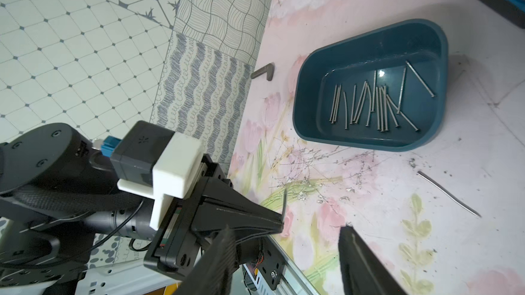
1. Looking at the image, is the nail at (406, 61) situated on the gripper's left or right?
Right
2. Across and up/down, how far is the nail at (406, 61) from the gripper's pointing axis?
Right by 7.5 in and up by 1.1 in
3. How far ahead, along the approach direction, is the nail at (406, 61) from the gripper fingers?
Roughly 10.5 in
